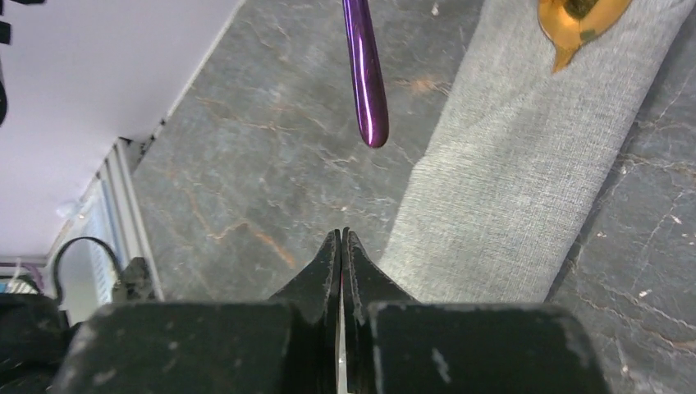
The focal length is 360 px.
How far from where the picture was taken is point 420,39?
0.255 metres

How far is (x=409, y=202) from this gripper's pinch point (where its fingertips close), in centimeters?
7.4

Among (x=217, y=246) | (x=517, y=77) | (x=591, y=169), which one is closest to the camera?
(x=591, y=169)

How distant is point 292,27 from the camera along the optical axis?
34.1cm

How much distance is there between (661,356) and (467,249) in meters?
0.091

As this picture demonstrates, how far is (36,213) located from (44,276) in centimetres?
11.8

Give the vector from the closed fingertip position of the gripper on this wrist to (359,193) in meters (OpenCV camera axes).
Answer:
(0.012, -0.020, 0.112)

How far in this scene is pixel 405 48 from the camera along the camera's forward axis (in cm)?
26.1

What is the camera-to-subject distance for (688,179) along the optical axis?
15.9cm

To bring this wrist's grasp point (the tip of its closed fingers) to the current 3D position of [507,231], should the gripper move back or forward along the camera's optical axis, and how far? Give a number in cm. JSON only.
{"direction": "forward", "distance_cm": 2.9}

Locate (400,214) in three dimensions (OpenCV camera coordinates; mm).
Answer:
(33, 10, 215)

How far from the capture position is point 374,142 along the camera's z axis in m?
0.126

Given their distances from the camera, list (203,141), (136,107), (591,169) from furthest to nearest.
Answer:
(136,107)
(203,141)
(591,169)

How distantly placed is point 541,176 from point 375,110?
10.1 cm

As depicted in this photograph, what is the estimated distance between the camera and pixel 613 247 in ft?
0.557

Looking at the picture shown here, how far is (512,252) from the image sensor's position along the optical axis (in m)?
0.175

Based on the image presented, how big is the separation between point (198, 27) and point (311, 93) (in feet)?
0.890

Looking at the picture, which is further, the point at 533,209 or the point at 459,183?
the point at 459,183

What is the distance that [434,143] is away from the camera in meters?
0.211

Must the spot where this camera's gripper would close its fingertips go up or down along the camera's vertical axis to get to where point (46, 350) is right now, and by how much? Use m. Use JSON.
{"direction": "down", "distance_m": 0.105}

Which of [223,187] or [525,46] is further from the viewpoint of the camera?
[223,187]

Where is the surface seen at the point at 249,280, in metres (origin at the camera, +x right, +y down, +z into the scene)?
(-0.085, 0.072, 0.311)

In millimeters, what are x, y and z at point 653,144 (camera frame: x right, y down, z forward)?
(147, -26, 168)

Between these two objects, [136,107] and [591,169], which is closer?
[591,169]

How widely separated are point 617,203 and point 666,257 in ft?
0.099

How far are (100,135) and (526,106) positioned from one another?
0.568 metres

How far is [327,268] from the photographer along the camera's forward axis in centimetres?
10.0
